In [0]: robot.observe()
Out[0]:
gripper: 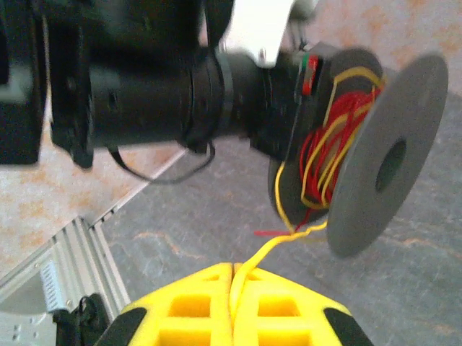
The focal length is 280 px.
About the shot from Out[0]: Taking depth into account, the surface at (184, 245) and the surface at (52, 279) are 32.5 cm apart.
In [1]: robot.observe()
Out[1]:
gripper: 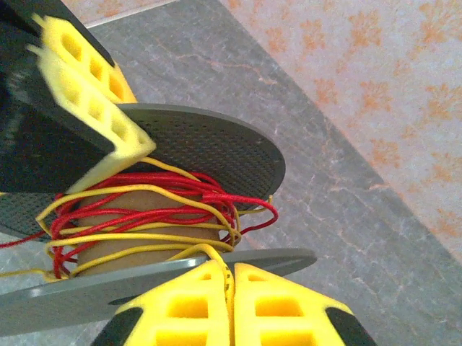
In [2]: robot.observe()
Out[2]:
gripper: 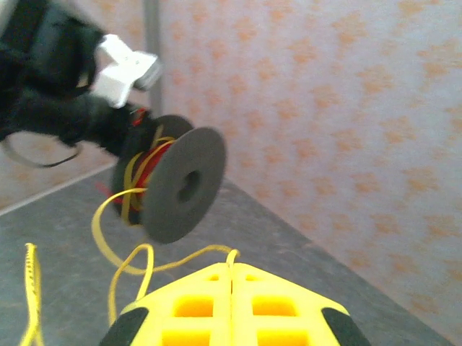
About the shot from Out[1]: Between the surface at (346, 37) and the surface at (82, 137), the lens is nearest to the surface at (82, 137).
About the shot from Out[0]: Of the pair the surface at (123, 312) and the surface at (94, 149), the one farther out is the surface at (94, 149).
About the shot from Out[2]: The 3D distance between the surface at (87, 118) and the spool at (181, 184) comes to 16.4 cm.
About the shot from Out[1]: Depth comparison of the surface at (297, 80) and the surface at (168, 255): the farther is the surface at (297, 80).
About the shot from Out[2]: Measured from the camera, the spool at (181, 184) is 42.1 cm away.
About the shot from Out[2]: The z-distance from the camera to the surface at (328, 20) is 47.5 cm.
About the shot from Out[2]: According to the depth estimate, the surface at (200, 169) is 44.6 cm from the camera.
